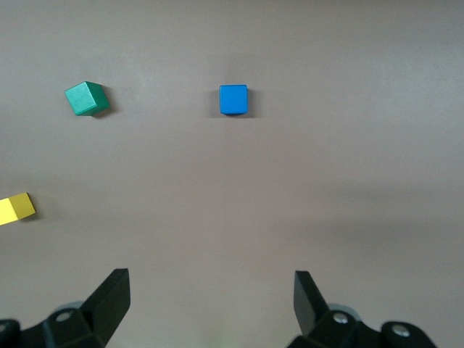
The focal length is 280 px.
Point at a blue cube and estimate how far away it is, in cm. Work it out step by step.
Location: (234, 98)
Edge pixels: (219, 99), (248, 99)
Size in pixels = 248 - 219 = 29 px
True size ≈ 5.2 cm
Depth = focal length × true size / size in pixels = 280 × 5.2 / 29 = 50.2 cm
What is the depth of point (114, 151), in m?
0.589
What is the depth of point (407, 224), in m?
0.578
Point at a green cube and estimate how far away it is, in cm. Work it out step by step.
Location: (87, 98)
Edge pixels: (71, 106), (103, 91)
Size in pixels = √((103 - 71)² + (106 - 91)²) = 35 px
True size ≈ 6.6 cm
Depth = focal length × true size / size in pixels = 280 × 6.6 / 35 = 52.8 cm
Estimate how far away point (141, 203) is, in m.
0.607
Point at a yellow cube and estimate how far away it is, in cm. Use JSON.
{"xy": [17, 209], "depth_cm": 58.8}
